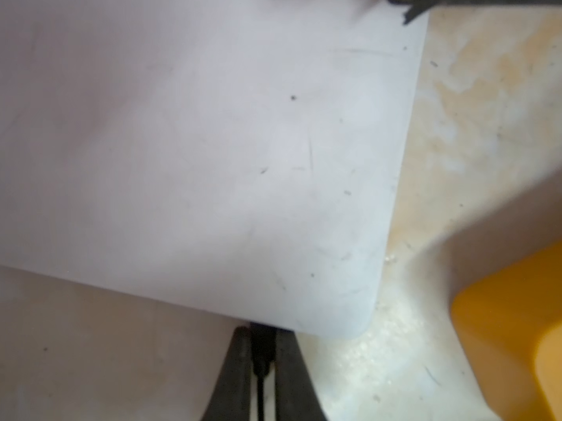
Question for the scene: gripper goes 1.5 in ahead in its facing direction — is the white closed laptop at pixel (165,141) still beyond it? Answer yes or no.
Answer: No.
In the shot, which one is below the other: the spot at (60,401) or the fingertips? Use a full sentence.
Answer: The spot at (60,401) appears below the fingertips in the shot.
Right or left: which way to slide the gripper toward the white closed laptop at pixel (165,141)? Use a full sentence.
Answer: The lateral correction needed for the white closed laptop at pixel (165,141) is to the left.
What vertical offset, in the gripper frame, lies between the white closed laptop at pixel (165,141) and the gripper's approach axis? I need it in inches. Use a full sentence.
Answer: In end-effector coordinates, the vertical delta from the gripper's pointing axis to the white closed laptop at pixel (165,141) is 2.5 in up.
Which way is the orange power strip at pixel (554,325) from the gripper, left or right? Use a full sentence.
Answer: Relative to the end effector, the orange power strip at pixel (554,325) falls on the right.
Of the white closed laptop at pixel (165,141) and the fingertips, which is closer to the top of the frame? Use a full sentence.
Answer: The white closed laptop at pixel (165,141) is closer to the top edge than the fingertips.
